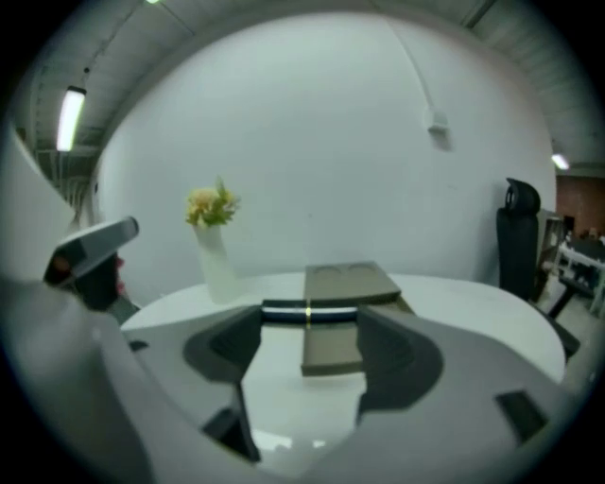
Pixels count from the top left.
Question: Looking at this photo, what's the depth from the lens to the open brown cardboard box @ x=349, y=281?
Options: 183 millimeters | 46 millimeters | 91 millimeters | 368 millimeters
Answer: 368 millimeters

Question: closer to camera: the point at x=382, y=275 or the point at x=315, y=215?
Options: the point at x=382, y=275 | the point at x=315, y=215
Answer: the point at x=382, y=275

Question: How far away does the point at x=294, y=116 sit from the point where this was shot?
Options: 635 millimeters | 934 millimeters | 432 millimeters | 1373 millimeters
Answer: 432 millimeters

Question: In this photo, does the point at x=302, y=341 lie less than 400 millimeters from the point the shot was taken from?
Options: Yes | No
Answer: Yes

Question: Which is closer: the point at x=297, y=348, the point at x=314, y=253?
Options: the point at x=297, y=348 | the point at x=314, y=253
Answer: the point at x=297, y=348

